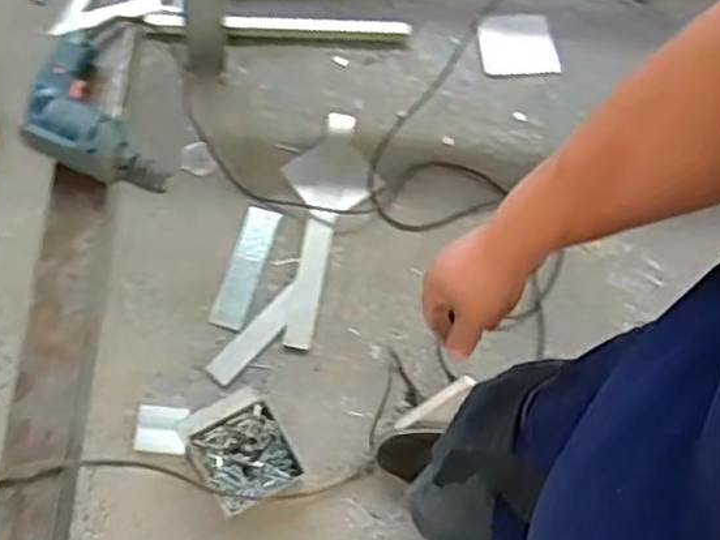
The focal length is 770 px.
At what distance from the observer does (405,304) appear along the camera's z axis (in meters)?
1.488

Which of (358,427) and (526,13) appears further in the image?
(526,13)

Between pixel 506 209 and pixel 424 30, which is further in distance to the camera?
pixel 424 30

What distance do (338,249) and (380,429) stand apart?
36.1 centimetres

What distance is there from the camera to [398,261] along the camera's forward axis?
4.997 feet

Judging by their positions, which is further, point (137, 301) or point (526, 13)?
point (526, 13)

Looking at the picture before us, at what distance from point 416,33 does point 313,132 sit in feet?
1.126

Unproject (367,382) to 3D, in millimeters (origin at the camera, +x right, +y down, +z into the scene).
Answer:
(12, 210, 1417)

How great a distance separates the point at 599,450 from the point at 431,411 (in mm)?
935

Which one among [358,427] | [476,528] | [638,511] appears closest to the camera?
[638,511]

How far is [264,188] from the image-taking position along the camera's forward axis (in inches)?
60.92

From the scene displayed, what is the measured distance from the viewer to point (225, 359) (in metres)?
1.395

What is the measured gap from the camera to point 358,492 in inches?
52.18

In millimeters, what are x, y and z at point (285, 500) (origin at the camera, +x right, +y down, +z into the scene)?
(-129, 399, 1290)

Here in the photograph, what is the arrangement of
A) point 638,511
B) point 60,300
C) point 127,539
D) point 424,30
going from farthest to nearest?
point 424,30, point 127,539, point 60,300, point 638,511

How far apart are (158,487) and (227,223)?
535 mm

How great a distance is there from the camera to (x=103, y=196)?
40.34 inches

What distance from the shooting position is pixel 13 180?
1494mm

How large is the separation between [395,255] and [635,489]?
1195mm

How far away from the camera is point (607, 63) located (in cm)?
171.3

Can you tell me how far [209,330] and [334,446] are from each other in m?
0.329

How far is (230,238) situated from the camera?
1.516m

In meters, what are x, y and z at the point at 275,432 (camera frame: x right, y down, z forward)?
(-0.146, 0.282, 1.301)
